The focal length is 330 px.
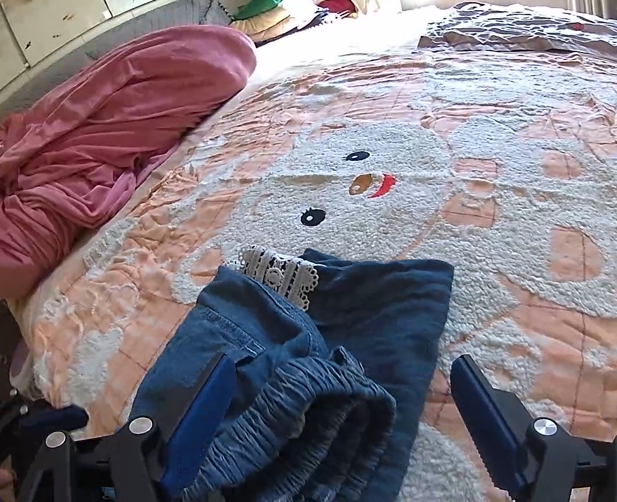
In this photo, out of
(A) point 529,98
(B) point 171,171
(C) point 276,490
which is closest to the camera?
(C) point 276,490

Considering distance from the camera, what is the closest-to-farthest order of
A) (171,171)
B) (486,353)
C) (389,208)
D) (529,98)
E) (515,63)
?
(486,353) → (389,208) → (529,98) → (515,63) → (171,171)

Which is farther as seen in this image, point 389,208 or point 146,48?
point 146,48

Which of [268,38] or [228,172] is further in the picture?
[268,38]

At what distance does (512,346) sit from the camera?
0.543 ft

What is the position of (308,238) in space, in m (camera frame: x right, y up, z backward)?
(0.000, 0.011, -0.307)

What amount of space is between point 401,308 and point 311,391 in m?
0.081

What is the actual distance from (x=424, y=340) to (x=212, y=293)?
0.154m

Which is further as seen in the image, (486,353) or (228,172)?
(228,172)

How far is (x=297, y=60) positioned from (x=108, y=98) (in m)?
0.636

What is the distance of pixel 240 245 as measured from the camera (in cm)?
34.5

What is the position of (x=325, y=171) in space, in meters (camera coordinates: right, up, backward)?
(0.019, 0.095, -0.386)

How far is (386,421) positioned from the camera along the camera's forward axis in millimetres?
146

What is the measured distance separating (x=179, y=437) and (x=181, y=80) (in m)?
0.904

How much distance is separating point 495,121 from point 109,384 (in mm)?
531

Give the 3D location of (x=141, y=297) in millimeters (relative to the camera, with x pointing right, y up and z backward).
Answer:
(-200, -51, -354)

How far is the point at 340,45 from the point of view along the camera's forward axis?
3.232 ft

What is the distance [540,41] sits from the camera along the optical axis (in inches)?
19.75

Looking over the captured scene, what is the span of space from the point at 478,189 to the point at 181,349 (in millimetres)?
278

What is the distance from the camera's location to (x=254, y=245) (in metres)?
0.336

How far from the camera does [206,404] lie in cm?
9.0

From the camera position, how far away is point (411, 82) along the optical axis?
0.519 m

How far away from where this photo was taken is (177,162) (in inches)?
27.49
